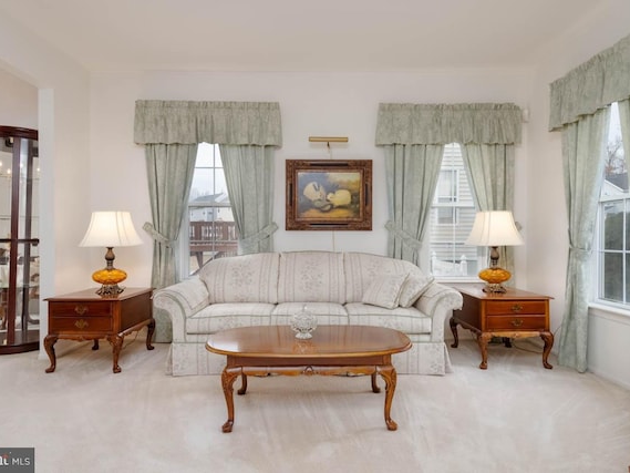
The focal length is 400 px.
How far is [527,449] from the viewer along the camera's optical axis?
2106 millimetres

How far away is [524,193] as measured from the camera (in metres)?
4.26

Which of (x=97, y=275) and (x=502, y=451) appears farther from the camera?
(x=97, y=275)

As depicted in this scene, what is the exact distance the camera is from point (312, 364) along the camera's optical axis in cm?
233

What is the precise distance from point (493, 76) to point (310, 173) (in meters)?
2.20

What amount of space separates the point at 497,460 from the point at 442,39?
10.8ft

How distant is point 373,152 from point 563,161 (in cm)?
174

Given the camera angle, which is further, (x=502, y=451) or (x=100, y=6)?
(x=100, y=6)

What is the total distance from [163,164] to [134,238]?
0.91m

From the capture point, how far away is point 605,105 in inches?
118

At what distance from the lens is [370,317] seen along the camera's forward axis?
10.6ft

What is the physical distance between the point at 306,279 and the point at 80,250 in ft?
7.69

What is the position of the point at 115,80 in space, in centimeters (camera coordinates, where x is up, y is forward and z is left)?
(166, 421, 212)

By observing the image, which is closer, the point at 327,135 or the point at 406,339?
the point at 406,339

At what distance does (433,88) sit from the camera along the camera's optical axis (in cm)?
425

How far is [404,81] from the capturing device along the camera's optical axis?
4257 millimetres

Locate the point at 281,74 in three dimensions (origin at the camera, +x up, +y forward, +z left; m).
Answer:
(1.72, 4.23, 0.35)

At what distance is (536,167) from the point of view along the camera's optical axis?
13.5 ft

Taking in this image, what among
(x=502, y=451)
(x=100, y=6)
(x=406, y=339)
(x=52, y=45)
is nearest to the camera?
(x=502, y=451)

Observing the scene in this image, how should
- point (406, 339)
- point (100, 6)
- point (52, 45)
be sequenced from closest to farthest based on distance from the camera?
point (406, 339), point (100, 6), point (52, 45)

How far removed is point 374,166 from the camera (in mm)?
4255

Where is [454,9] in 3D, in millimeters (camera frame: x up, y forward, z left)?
(1768, 3105, -1086)

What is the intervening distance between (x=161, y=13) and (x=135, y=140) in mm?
1370
